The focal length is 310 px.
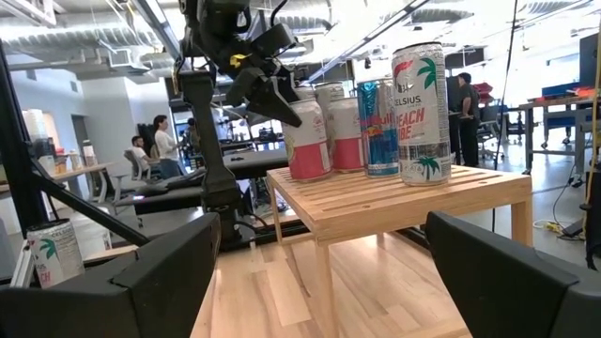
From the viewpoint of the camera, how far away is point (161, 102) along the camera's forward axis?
4967mm

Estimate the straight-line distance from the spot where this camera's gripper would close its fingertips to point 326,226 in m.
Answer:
0.182

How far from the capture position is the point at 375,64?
16.611ft

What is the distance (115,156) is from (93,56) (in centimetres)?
151.8

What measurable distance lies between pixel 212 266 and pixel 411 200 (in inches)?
9.89

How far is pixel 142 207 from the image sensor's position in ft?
3.661

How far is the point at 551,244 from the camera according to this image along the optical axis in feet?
7.018

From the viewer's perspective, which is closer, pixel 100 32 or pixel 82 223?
pixel 82 223

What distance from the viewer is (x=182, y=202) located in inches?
44.27

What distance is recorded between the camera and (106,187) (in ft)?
12.998

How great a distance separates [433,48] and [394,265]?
35.2cm

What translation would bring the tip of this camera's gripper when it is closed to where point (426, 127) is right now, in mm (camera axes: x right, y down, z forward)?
(131, -66, 224)

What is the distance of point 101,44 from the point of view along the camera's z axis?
4073 millimetres

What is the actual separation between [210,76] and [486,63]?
5463 millimetres

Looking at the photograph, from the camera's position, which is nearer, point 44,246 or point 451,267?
point 451,267

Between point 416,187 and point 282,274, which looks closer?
point 416,187

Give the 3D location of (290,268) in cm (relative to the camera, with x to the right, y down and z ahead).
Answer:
(-1.4, 18.0, 55.5)

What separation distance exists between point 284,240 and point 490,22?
5669 millimetres

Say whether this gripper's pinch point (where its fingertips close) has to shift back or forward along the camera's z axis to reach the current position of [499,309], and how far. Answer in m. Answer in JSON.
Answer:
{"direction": "back", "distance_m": 0.036}

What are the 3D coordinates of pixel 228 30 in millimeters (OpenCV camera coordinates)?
(-97, -195, 420)

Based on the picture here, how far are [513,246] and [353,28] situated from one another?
17.115 feet

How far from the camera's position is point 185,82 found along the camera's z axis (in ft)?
2.147

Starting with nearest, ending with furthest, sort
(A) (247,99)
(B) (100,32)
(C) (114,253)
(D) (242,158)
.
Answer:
(A) (247,99) < (C) (114,253) < (D) (242,158) < (B) (100,32)

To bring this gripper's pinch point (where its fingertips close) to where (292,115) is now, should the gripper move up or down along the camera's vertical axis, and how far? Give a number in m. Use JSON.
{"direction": "up", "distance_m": 0.097}

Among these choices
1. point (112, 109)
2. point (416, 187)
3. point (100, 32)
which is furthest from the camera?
point (112, 109)

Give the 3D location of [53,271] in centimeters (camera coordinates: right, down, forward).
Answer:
(-37.5, 15.6, 46.1)

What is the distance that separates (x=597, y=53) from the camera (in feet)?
7.699
